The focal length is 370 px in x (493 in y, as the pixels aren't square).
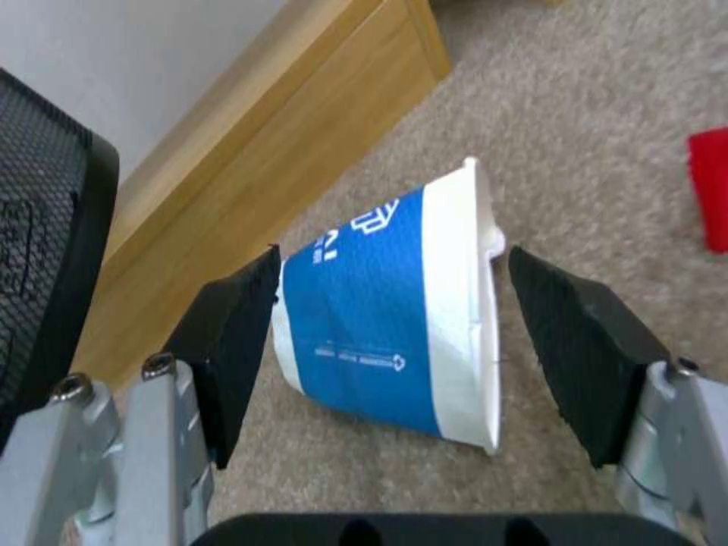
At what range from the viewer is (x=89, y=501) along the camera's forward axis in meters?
0.074

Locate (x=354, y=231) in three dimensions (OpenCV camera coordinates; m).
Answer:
(-0.005, -0.014, 0.168)

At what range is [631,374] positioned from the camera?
0.264 ft

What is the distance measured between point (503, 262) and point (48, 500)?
19.1 cm

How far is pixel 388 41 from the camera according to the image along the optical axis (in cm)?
32.1

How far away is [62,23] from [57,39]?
0.106 feet

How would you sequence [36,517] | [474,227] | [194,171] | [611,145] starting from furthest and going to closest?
[194,171] → [611,145] → [474,227] → [36,517]

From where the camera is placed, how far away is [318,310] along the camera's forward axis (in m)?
0.173

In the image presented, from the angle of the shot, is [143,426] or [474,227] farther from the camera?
[474,227]

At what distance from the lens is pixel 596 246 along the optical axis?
0.172 meters

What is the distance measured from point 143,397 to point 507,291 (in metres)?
0.166

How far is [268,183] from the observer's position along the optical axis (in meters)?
0.351

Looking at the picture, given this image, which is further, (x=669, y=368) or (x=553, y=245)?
(x=553, y=245)

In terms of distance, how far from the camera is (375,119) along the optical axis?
0.346 meters

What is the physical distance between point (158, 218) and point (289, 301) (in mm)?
227

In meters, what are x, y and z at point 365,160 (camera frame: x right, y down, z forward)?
(0.000, -0.079, 0.348)

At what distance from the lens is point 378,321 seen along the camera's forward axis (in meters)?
0.155

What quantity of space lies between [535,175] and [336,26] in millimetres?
193

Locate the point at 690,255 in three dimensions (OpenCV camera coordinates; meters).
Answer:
(0.130, -0.005, 0.146)

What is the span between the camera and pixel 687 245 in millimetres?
149

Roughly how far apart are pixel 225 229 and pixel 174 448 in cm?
31.6

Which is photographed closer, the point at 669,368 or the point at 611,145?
the point at 669,368

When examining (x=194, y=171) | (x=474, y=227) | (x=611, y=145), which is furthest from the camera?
(x=194, y=171)
